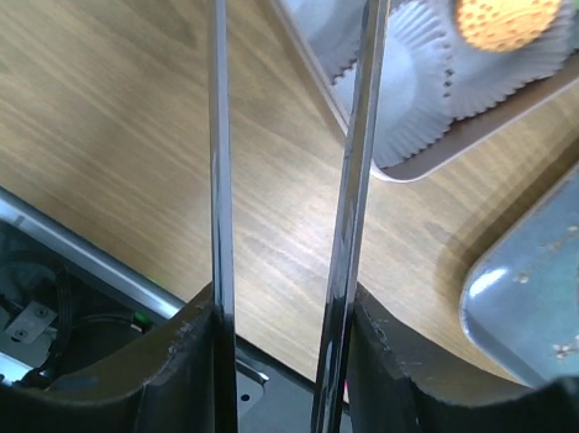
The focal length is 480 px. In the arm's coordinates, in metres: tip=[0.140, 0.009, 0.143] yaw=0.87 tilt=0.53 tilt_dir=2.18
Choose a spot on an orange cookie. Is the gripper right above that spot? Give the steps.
Orange cookie: at (511, 4)
Where the gripper would land: (249, 177)
Gap right in the picture ~ 0.130 m
Gap up in the picture ~ 0.090 m
Picture right, in the arm's axes = (cos(yaw), sin(yaw)) = (cos(0.87), sin(0.87)) = (0.645, 0.764)
Picture up, in the arm's axes = (-sin(yaw), cos(yaw)) = (-0.764, 0.645)
Move = gap right * picture right + gap up * picture up = 0.130 * (0.645, 0.764) + 0.090 * (-0.764, 0.645) = (0.015, 0.157) m
New position = tip + move = (0.140, 0.009) + (0.015, 0.157) = (0.155, 0.166) m
Distance to move = sqrt(0.015**2 + 0.157**2) = 0.158 m
Lined up (within 0.02 m)? 0.158 >= 0.02, so no
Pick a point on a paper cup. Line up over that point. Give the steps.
Paper cup: at (412, 115)
Where the gripper would land: (249, 177)
Gap right in the picture ~ 0.089 m
Gap up in the picture ~ 0.034 m
Picture right, in the arm's axes = (cos(yaw), sin(yaw)) = (cos(0.87), sin(0.87)) = (0.645, 0.764)
Picture up, in the arm's axes = (-sin(yaw), cos(yaw)) = (-0.764, 0.645)
Move = gap right * picture right + gap up * picture up = 0.089 * (0.645, 0.764) + 0.034 * (-0.764, 0.645) = (0.031, 0.090) m
New position = tip + move = (0.140, 0.009) + (0.031, 0.090) = (0.171, 0.099) m
Distance to move = sqrt(0.031**2 + 0.090**2) = 0.095 m
Lined up before moving (within 0.02 m)? 0.095 >= 0.02, so no
